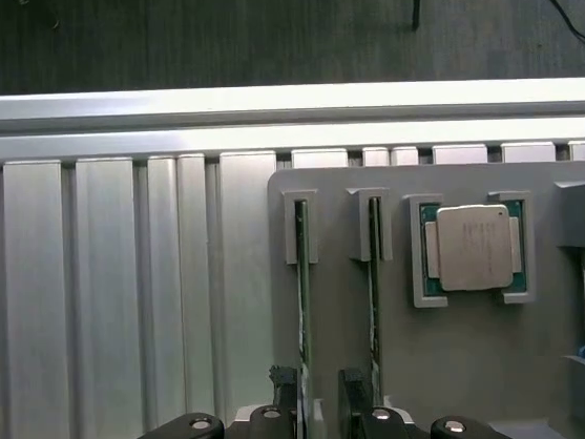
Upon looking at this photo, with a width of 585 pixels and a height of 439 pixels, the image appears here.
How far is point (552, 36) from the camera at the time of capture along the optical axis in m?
1.116

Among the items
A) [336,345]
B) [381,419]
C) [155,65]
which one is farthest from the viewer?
[155,65]

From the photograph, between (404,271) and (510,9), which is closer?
(404,271)

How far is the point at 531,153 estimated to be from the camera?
9.18 inches

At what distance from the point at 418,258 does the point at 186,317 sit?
129 mm

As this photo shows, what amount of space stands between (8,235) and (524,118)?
300 millimetres

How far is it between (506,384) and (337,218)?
0.424 ft

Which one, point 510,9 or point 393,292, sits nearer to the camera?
point 393,292

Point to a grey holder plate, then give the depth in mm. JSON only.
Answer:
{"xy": [465, 357], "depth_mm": 220}

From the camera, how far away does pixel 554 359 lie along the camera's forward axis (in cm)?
22.2

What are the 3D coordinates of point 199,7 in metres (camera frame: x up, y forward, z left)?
(0.551, 1.082, 0.243)

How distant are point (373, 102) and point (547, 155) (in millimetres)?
104

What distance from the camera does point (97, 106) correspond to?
23.1 cm

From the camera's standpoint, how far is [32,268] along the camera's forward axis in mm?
227

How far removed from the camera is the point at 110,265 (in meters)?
0.228

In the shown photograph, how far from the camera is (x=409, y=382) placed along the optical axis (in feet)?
0.717

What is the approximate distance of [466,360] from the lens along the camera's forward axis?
0.721 feet

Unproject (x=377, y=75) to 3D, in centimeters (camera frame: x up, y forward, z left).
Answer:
(38.0, 109.1, -22.5)
